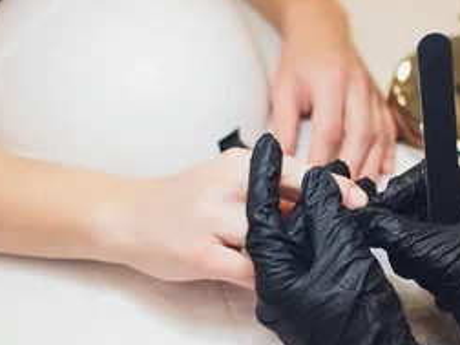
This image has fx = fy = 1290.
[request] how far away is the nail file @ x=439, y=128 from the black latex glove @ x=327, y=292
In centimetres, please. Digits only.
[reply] 14.4
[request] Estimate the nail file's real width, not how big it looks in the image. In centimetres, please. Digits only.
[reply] 2.1
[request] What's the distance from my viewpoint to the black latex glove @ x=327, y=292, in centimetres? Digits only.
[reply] 92.4
